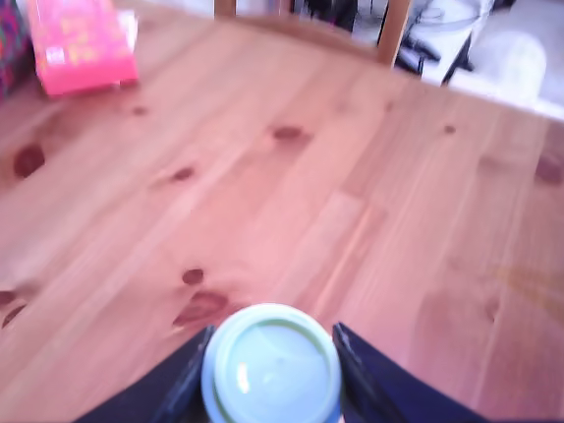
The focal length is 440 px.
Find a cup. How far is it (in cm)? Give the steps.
Pixel: (272, 369)
Endpoints: (203, 398), (340, 384)
Apparent size = √((340 − 203)² + (398 − 384)²) = 138 px
Real size ≈ 3.2 cm
Distance = focal length × real size ÷ apparent size = 440 × 3.2 ÷ 138 = 10.2 cm
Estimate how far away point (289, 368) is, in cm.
10.7
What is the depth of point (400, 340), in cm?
29.0
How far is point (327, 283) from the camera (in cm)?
31.7
